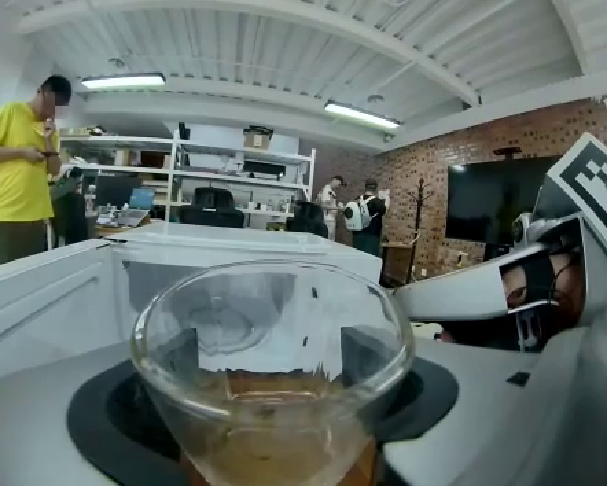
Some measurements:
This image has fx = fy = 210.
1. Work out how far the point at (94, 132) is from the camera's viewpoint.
I'd estimate 179.0 cm.
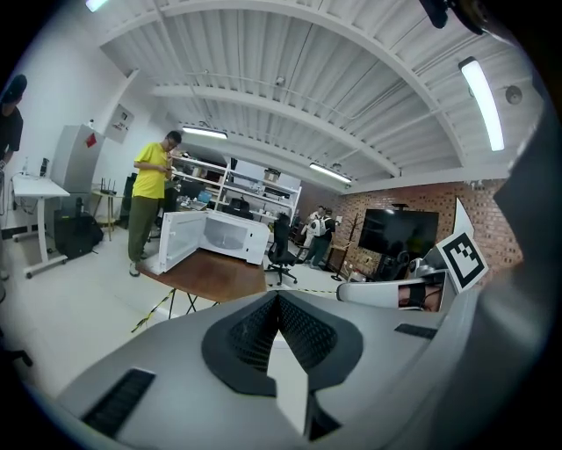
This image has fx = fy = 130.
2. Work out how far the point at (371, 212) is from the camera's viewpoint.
I'd estimate 208.4 cm.
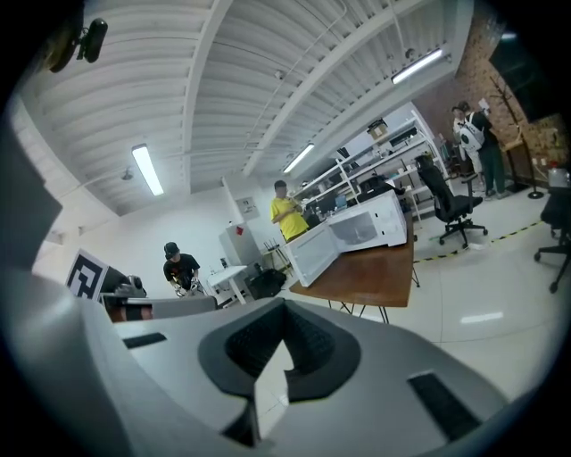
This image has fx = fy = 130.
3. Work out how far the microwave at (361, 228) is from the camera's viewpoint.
I'd estimate 74.2 cm.
